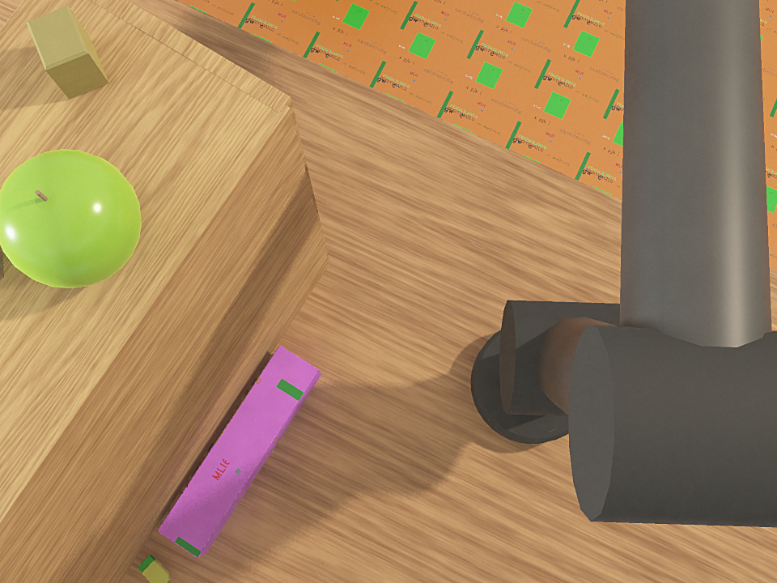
The actual distance between the plug located at <154, 571> and point <50, 263> is close to 47.6 centimeters.
The actual distance between point <310, 64> and point <415, 100> is close to 94.1 centimeters.
The actual distance between the block located at <67, 52> and point <757, 264> is close to 38.0 centimeters.
The actual distance between the box located at <239, 453> and point <2, 16> is close to 55.9 centimeters.
The actual distance between point <231, 138> and point <487, 392> is close to 41.7 centimeters.
The distance between the lens and the block located at <67, 52> is 47.9 centimeters.
The z-distance from the camera to the plug located at <154, 571> is 81.7 centimeters.
